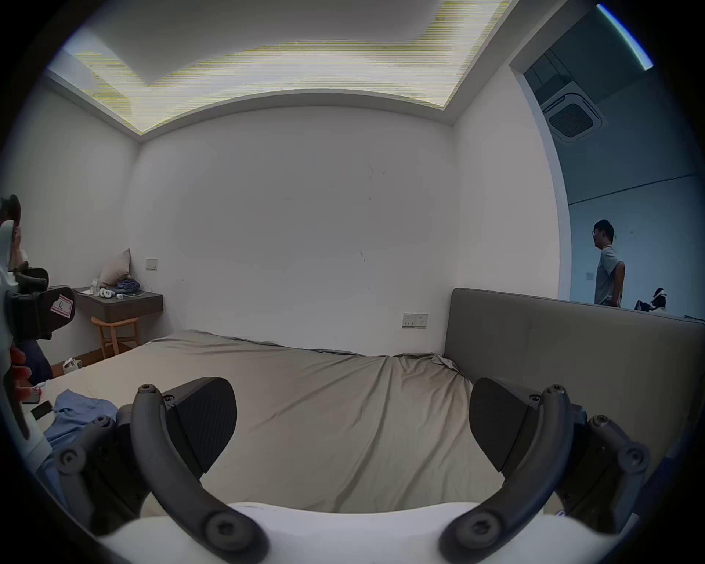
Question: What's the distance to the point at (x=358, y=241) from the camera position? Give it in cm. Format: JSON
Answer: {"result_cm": 134.3}

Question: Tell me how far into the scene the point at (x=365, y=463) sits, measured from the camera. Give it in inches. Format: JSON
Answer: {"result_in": 17.8}

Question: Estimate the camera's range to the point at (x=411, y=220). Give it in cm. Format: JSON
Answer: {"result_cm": 134.9}

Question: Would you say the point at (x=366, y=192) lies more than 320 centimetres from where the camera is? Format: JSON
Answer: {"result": false}

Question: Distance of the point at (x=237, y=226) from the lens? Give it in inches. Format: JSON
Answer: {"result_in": 51.4}

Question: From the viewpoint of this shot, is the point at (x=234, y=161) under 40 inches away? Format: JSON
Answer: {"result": false}

